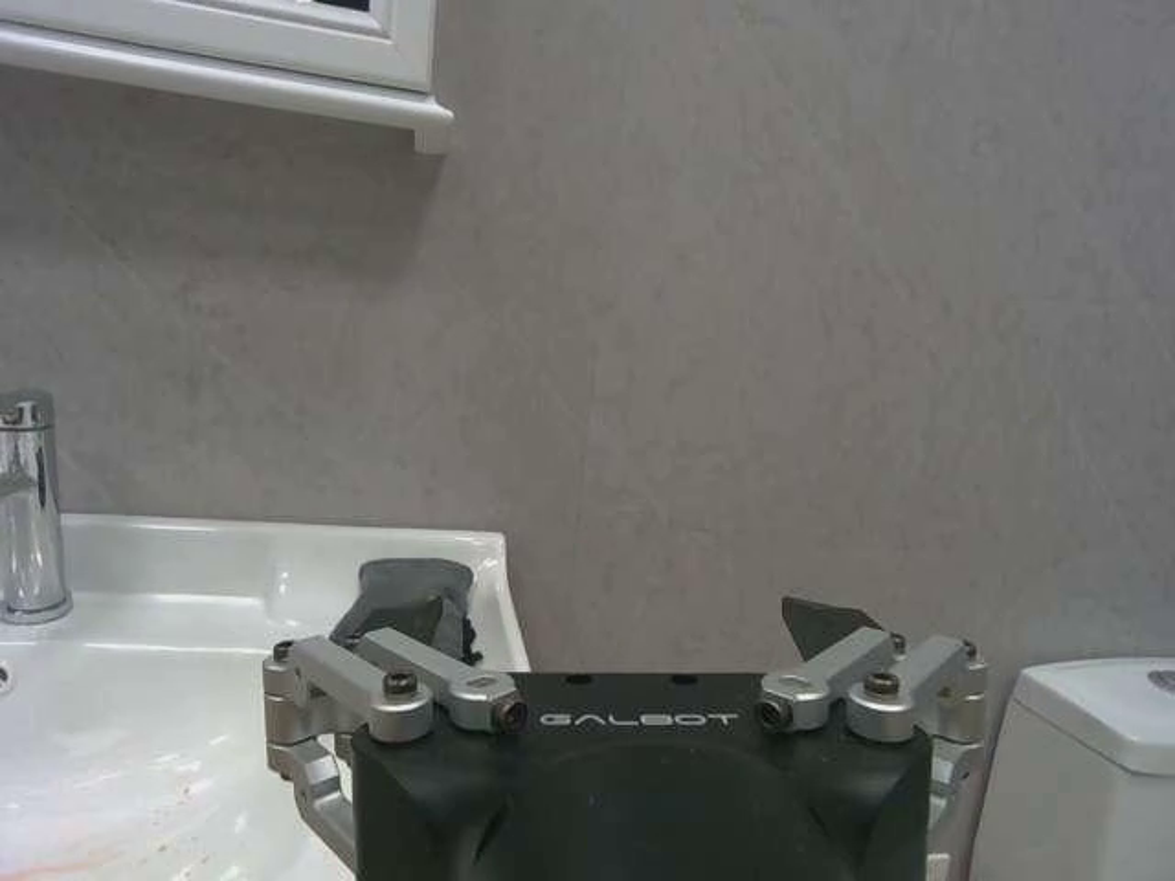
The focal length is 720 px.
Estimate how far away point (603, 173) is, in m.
0.682
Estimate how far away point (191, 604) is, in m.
0.639
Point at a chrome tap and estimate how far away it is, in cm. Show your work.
Position in the image: (30, 518)
Edges: (35, 391), (35, 623)
Apparent size = 623 - 391 = 232 px
True size ≈ 19.2 cm
Depth = focal length × true size / apparent size = 720 × 19.2 / 232 = 59.6 cm
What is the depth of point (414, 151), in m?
0.644
